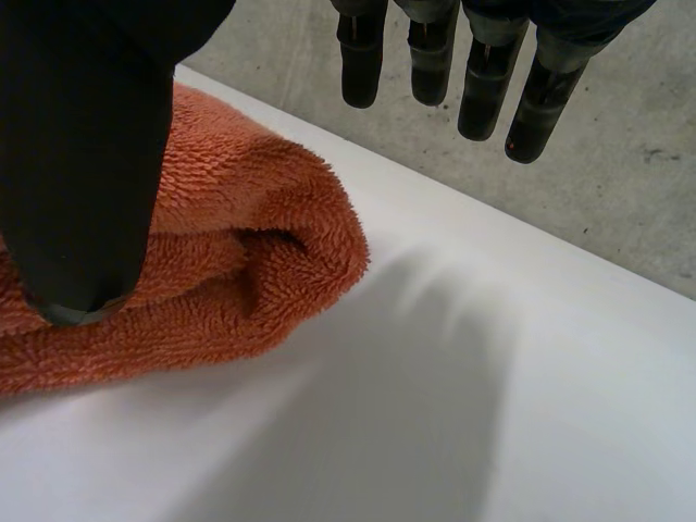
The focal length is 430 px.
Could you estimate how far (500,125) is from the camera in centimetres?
44.6

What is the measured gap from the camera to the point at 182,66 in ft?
2.018

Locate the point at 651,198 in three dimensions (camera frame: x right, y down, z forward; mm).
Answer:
(291, -56, 401)

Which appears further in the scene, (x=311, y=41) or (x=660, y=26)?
(x=311, y=41)

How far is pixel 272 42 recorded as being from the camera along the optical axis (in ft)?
1.803

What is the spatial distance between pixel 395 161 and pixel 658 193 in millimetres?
266

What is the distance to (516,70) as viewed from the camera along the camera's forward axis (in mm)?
426

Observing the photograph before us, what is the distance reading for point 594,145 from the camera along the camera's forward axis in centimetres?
41.2

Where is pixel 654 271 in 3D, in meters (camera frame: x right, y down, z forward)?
(0.304, 0.014, 0.417)

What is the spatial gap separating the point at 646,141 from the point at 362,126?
292mm

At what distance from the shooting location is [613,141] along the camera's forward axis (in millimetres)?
404

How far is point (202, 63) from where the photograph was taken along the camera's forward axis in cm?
61.1

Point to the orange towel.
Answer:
(219, 273)

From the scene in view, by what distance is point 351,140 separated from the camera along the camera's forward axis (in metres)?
0.531

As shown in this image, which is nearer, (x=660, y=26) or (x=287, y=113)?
(x=660, y=26)

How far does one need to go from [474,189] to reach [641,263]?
17.9cm

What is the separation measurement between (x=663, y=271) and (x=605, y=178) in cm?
10.6
